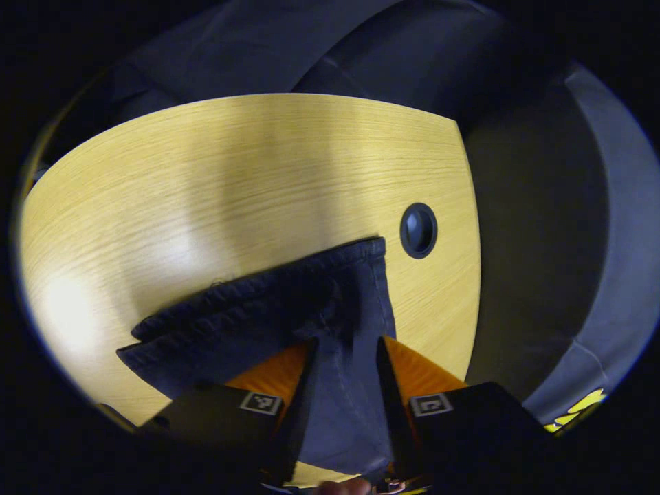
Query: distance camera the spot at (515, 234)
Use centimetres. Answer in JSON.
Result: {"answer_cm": 20.2}
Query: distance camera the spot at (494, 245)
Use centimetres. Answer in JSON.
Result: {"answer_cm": 24.2}
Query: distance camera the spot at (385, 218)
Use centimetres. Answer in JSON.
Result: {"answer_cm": 18.6}
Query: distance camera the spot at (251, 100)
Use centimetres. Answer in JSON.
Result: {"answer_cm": 11.8}
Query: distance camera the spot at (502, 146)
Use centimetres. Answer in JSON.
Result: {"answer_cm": 17.8}
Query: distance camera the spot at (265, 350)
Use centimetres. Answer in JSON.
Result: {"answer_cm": 12.4}
